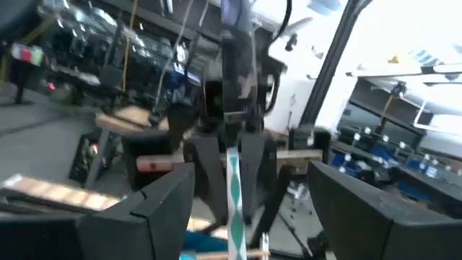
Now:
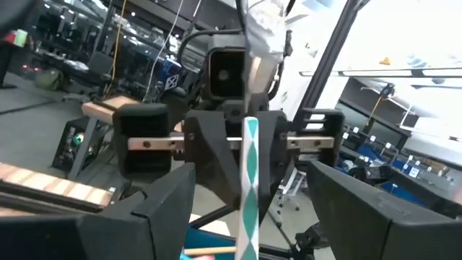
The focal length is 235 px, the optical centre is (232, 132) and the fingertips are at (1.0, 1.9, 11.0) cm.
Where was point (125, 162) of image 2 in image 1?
[135, 178]
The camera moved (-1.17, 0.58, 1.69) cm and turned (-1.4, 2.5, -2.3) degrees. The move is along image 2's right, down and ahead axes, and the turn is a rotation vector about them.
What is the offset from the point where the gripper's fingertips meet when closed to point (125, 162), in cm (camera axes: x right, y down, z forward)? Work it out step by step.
Same point in image 1: (135, 178)
Lens distortion: small
Corrected for the turn = (135, 178) rotated by (1.4, -2.5, 2.3) degrees = (122, 169)
Disparity in y = 169 - 162 = 7 px, too small to triangulate
Depth by eye ≈ 19.4 cm
Right of the camera = (x - centre x) · depth / focal length = (125 - 232) · 19.4 / 235 = -8.8 cm
Down from the camera = (y - centre y) · depth / focal length = (162 - 132) · 19.4 / 235 = 2.5 cm
From the fingertips = (right, down, depth) - fingertips = (-8.8, 2.5, 19.4) - (1.0, 1.9, 11.0) = (-9.8, 0.6, 8.4) cm
Would the fingertips close on that exact spot? no
